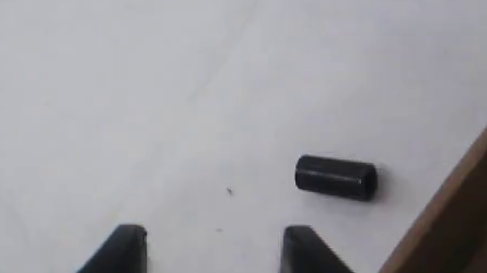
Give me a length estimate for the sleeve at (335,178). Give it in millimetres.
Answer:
The overall length of the sleeve at (335,178) works out to 38 millimetres.
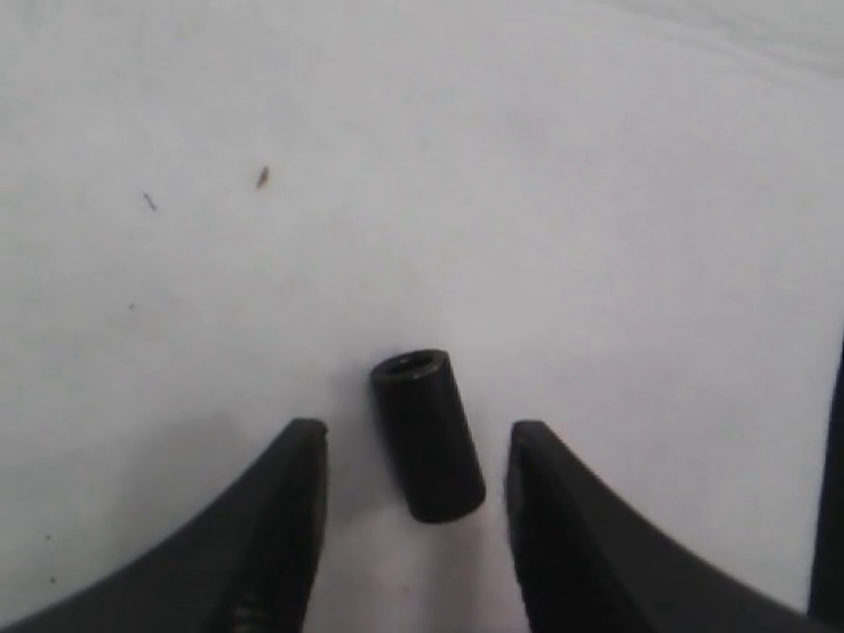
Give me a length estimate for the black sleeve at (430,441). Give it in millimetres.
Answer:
The overall length of the black sleeve at (430,441) works out to 39 millimetres.
